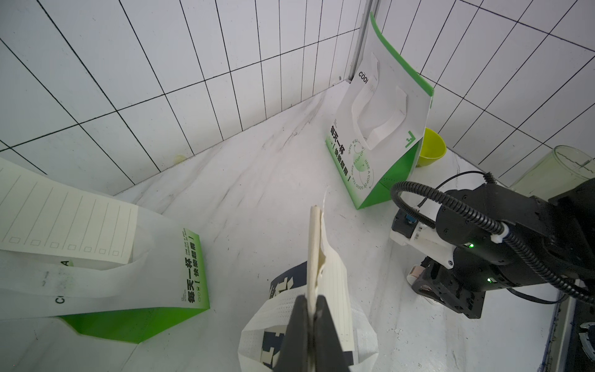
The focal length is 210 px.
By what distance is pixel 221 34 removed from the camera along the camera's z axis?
0.39 meters

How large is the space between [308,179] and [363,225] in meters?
0.15

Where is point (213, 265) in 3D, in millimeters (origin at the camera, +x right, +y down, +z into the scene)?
(-160, 125, 355)

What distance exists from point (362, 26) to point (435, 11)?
199 mm

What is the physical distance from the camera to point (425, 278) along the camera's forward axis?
0.30m

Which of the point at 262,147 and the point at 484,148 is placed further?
the point at 484,148

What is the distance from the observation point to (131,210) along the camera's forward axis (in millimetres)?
232

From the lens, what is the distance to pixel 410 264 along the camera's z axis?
0.39m

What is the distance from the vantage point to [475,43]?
0.49m

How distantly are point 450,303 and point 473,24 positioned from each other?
56.9cm

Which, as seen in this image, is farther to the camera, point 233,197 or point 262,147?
point 262,147

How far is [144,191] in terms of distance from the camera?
41.4cm

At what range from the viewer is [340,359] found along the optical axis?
0.204 ft

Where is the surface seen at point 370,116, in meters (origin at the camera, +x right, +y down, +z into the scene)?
(0.115, -0.121, 0.383)

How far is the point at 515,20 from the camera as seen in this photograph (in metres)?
0.43

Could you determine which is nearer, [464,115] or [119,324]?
[119,324]

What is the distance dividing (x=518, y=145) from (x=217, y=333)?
766 mm
